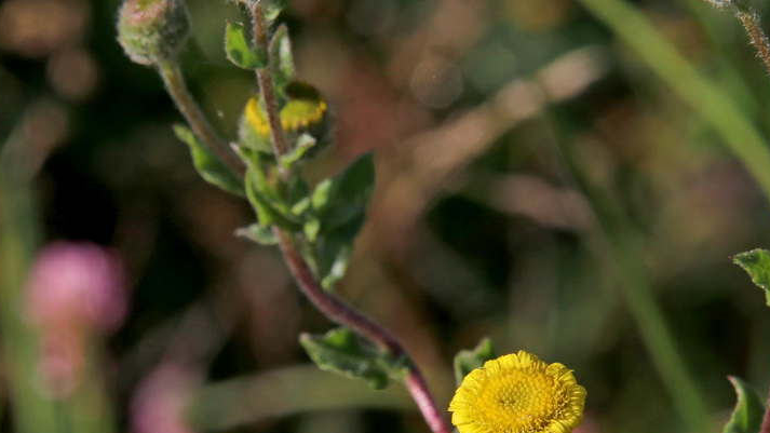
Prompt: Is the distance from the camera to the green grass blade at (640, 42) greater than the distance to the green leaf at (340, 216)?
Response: yes

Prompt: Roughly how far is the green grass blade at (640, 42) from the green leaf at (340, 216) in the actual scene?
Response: about 3.3 inches

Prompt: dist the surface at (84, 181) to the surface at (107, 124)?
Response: about 0.4 inches

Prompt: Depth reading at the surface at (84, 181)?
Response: about 14.3 inches

